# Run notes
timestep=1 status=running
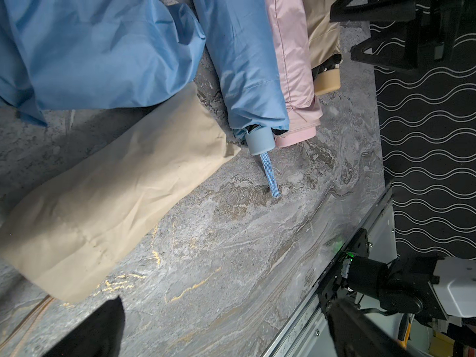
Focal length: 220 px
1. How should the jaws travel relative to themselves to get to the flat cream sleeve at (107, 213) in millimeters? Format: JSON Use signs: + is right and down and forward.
{"right_mm": -78, "down_mm": -10, "forward_mm": 58}
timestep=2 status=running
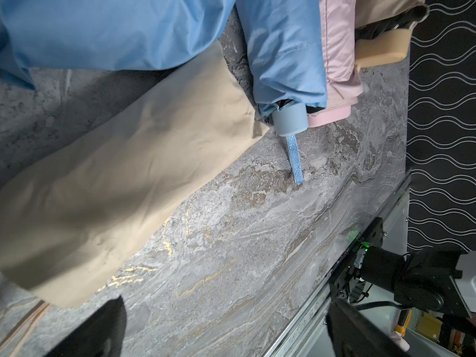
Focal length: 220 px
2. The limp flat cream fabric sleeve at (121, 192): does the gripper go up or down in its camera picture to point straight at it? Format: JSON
{"result": "up"}
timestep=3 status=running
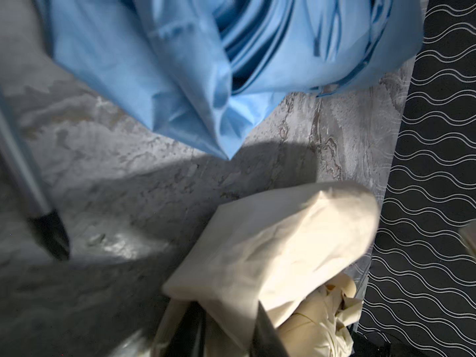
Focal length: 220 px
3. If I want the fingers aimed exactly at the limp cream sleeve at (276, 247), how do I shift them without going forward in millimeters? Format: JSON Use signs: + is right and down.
{"right_mm": 19, "down_mm": -29}
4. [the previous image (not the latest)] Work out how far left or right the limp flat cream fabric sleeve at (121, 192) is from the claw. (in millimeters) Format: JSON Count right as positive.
{"right_mm": -56}
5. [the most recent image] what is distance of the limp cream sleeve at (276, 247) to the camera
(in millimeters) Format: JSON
{"result_mm": 88}
